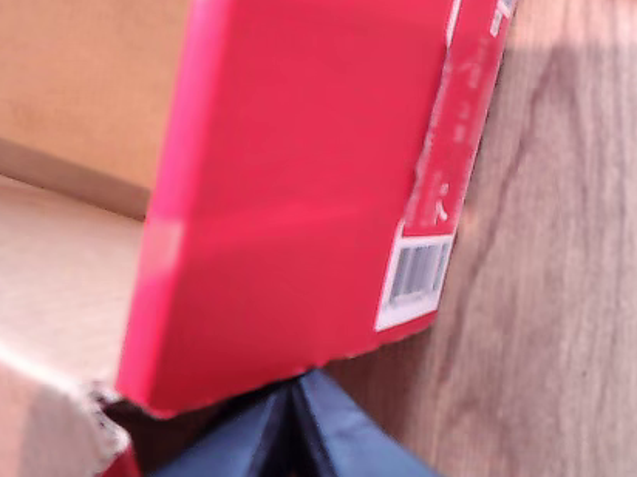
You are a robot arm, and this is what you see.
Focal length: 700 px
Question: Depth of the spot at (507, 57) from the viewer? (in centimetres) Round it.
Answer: 18

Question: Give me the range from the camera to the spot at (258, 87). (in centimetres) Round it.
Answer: 9

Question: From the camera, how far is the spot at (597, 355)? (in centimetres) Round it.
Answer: 17

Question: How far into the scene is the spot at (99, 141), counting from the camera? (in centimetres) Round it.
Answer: 22

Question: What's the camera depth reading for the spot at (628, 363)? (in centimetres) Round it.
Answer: 16

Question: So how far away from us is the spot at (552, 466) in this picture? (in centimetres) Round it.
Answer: 17

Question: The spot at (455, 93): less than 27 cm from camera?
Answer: Yes

